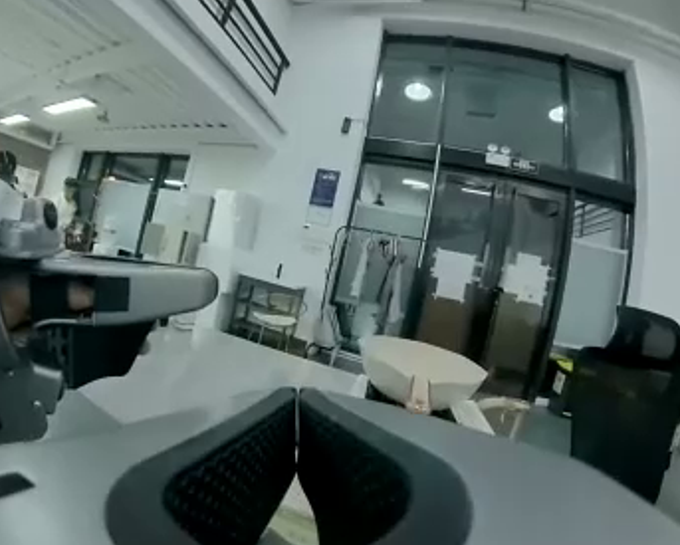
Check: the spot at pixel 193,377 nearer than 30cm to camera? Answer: no
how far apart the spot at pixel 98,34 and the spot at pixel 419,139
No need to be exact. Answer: 365cm
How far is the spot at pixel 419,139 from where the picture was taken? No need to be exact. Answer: 351cm
